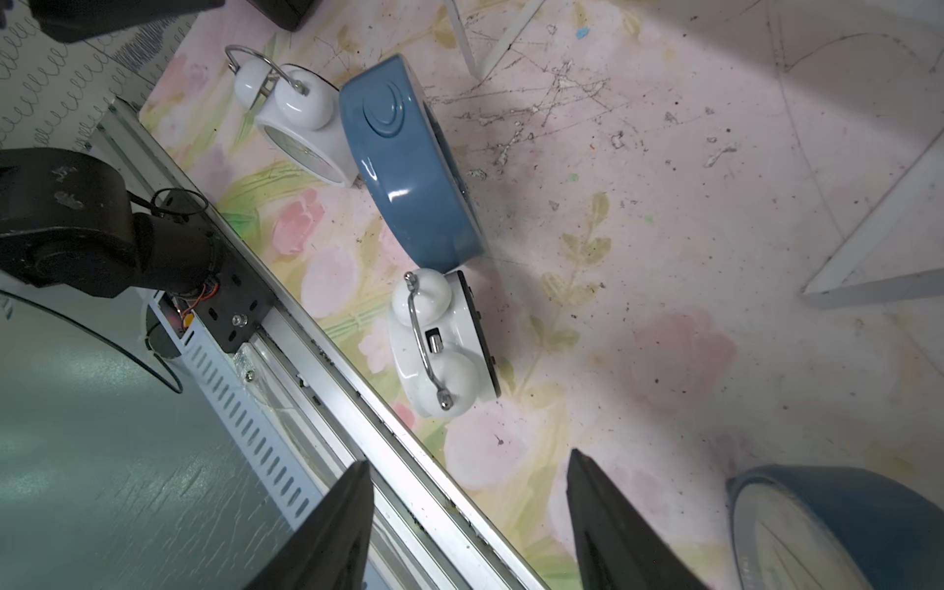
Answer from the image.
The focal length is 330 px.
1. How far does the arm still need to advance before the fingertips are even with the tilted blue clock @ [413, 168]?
Around 105 mm.
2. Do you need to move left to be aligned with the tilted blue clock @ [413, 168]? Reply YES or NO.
YES.
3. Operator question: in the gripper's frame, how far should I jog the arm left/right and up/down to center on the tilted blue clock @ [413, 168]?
Left by 28 mm / up by 65 mm.
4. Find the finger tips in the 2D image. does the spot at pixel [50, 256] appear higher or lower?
Higher.
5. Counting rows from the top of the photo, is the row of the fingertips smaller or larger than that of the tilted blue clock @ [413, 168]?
Larger.
